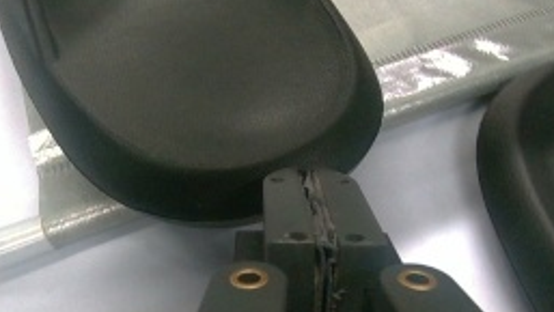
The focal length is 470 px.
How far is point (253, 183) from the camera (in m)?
0.113
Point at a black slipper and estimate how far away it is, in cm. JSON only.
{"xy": [186, 65], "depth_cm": 12.7}
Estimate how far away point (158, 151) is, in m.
0.113
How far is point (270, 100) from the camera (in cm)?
11.9
